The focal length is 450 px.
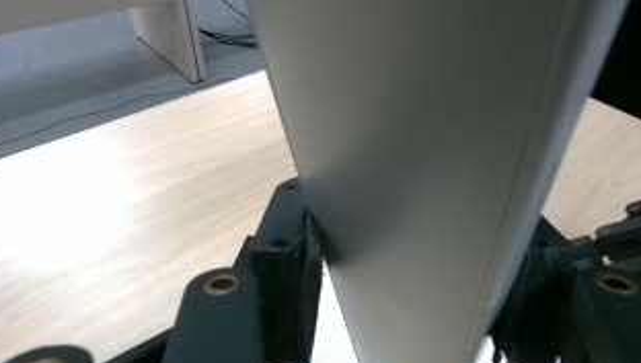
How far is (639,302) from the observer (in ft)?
0.197

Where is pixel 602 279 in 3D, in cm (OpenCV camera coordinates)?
(4.4, 1.5, 6.6)

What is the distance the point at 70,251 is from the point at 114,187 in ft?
0.213

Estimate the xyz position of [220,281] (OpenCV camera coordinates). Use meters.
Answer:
(-0.016, 0.016, 0.072)

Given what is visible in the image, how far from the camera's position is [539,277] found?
7.3 centimetres

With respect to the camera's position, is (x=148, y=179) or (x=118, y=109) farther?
(x=118, y=109)

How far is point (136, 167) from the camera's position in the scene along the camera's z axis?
383 mm

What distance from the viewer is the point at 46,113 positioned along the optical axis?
1.628 meters

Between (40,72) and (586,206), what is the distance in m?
2.057

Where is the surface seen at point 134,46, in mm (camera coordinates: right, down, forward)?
(-821, -604, 2041)

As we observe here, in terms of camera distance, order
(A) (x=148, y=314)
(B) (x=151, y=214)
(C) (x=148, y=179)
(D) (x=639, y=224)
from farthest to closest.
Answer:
(C) (x=148, y=179), (B) (x=151, y=214), (A) (x=148, y=314), (D) (x=639, y=224)

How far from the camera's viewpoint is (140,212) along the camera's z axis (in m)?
0.343

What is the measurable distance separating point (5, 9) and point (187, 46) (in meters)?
0.558

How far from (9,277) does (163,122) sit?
18.7 centimetres

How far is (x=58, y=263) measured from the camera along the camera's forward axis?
306 mm

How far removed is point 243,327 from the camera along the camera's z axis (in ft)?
0.201

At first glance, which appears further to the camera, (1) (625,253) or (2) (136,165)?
(2) (136,165)

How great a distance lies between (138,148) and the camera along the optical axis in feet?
1.317

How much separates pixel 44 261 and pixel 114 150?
121mm

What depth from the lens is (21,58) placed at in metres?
1.933

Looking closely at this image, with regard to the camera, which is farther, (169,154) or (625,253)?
(169,154)

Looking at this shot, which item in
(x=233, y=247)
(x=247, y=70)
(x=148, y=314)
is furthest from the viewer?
(x=247, y=70)

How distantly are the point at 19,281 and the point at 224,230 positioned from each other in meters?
0.129
